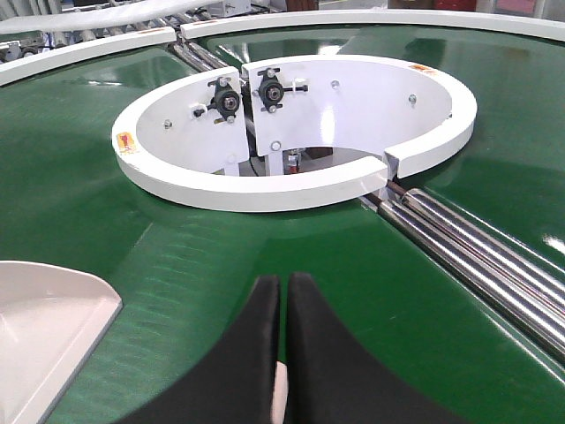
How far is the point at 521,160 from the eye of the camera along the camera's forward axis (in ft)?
2.159

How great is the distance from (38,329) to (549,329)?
0.486 m

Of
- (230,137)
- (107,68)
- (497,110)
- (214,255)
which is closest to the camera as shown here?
(214,255)

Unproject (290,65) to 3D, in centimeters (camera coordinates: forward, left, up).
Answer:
(103.7, -1.6, 31.3)

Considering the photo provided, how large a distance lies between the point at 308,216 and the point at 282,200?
4.0cm

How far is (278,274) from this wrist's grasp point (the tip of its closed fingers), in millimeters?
363

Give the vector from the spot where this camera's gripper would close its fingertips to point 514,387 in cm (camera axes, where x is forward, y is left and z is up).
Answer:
(23.3, -18.5, -12.2)

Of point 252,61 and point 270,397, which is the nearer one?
point 270,397

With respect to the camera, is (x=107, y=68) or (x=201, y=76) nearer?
(x=201, y=76)

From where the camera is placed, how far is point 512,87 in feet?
2.985

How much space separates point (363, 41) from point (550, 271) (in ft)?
3.255

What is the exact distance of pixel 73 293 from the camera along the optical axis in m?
0.459

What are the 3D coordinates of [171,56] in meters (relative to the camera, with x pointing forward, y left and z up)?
(1.287, 0.326, 0.416)

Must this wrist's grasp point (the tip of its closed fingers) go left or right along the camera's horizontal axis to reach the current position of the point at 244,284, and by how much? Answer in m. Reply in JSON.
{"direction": "left", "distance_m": 0.042}

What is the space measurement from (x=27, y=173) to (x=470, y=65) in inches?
37.92

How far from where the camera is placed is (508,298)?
0.433 m

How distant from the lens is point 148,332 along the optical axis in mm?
426

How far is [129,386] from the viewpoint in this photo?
37.9 centimetres

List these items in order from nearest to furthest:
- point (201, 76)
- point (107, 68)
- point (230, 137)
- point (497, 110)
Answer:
point (497, 110) < point (201, 76) < point (230, 137) < point (107, 68)

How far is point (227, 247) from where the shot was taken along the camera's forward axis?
1.711 ft

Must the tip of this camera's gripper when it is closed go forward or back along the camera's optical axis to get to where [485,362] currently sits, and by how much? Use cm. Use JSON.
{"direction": "forward", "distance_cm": 25.4}

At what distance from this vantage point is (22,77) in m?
1.162

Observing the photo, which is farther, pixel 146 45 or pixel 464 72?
pixel 146 45

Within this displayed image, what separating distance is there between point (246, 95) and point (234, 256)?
2.004ft

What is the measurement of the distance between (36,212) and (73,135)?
25.8 cm

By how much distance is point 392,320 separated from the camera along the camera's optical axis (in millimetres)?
418

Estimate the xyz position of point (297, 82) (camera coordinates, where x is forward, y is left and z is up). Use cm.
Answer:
(104.3, -3.3, 27.5)
